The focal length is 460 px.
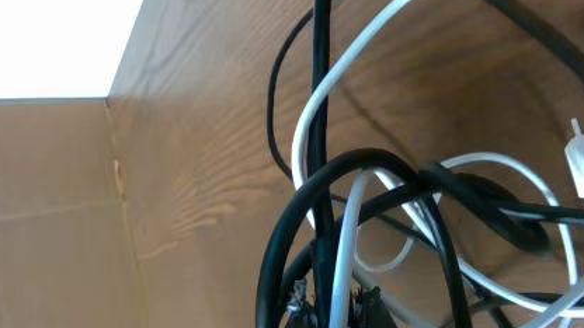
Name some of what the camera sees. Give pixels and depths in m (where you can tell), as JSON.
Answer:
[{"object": "black cord", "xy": [322, 138]}, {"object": "cardboard wall", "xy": [6, 250], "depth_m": 0.810}]

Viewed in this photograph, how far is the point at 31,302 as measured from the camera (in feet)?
2.635

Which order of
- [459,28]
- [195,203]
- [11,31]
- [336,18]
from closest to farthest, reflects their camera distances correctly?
[459,28] → [336,18] → [195,203] → [11,31]

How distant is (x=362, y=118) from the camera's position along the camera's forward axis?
0.962 feet

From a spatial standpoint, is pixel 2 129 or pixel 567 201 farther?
pixel 2 129

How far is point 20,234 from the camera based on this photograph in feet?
2.710

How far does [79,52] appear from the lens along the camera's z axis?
0.793 metres

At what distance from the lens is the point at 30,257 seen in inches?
32.37

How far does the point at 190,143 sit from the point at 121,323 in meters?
0.471

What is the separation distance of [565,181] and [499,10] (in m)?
0.083

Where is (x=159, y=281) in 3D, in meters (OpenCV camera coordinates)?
(-0.219, 0.195, 0.768)

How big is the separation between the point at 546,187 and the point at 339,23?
0.172 m

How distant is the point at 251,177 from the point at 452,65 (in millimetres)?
249

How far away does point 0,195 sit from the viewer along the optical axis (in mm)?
830

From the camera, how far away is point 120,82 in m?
0.843

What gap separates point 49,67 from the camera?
0.825 metres

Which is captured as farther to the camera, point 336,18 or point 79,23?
point 79,23

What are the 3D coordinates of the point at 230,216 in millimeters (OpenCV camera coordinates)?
(-64, 56, 492)
